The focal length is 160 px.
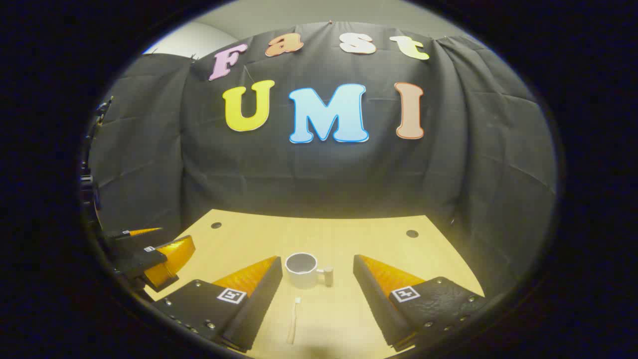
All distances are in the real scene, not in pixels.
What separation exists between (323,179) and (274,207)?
30.4 centimetres

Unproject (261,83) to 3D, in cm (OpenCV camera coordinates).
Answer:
(-28.3, -55.7, 59.7)

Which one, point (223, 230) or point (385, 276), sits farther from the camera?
point (223, 230)

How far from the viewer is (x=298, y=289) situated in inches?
12.88

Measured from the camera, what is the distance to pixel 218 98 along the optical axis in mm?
626

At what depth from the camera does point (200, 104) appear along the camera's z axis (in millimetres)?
634

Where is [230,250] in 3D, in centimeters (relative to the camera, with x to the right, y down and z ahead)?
(-31.1, 26.1, 44.6)

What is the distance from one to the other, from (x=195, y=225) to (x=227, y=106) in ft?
2.259

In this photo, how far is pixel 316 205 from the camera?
0.767 m

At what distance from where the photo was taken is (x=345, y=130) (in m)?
0.645

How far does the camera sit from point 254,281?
91mm

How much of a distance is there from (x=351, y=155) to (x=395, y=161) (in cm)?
21.1

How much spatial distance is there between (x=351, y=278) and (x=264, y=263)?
1.137ft

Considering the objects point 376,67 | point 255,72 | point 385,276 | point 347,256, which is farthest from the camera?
point 255,72

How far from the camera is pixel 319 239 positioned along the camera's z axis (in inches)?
21.34

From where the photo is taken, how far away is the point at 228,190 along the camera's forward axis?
2.628 feet

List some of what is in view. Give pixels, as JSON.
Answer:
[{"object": "white cup", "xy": [302, 269]}, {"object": "pale toothbrush", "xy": [292, 326]}]

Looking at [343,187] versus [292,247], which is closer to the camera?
[292,247]
